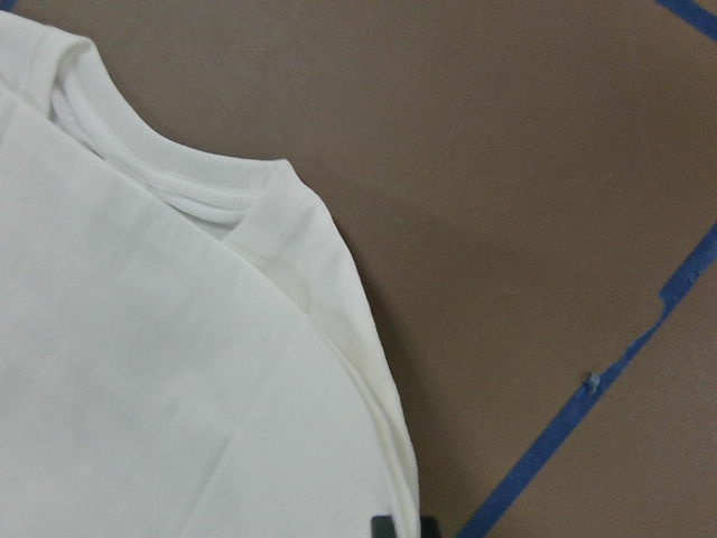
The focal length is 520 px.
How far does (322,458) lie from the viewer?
23.3 centimetres

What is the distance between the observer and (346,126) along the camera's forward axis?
27.4cm

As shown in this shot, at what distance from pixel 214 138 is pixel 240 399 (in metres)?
0.141

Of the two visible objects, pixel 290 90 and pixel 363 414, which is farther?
pixel 290 90

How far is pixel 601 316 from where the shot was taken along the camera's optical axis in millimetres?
246

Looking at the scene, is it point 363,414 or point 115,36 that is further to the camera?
point 115,36

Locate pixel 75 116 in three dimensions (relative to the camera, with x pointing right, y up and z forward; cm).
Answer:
(-16.2, 8.6, 29.5)

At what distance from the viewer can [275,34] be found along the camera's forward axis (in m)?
0.284

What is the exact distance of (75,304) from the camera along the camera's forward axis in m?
0.287

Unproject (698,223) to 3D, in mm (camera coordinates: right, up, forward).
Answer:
(159, 20, 242)

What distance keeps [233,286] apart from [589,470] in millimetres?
195

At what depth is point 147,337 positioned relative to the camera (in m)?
0.279

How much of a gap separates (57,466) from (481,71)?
1.013 ft

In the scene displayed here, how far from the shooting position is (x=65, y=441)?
28.2 centimetres

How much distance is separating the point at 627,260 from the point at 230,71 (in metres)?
0.229

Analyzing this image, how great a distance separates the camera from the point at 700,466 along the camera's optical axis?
0.234m

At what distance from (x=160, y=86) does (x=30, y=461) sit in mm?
220

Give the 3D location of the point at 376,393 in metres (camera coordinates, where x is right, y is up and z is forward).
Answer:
(0.007, -0.055, 0.224)

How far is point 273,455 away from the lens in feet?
0.815

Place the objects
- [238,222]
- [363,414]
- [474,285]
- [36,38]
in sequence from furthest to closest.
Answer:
[36,38], [238,222], [474,285], [363,414]

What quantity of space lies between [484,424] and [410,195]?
0.119 m

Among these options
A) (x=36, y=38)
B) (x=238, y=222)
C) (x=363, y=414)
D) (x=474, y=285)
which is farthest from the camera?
(x=36, y=38)

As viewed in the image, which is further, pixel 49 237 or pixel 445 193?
pixel 49 237
